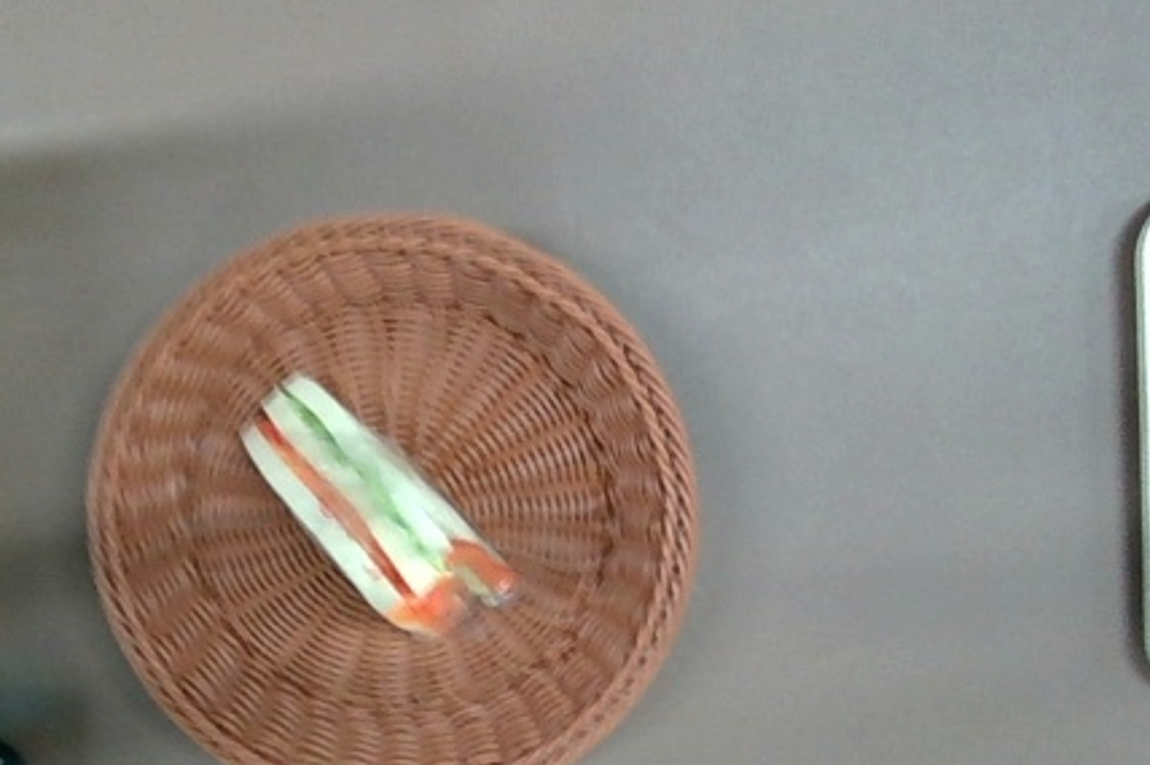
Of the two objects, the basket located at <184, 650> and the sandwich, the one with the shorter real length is the sandwich.
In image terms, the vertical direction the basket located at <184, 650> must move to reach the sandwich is up.
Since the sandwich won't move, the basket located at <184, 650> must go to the right in the image to meet it.
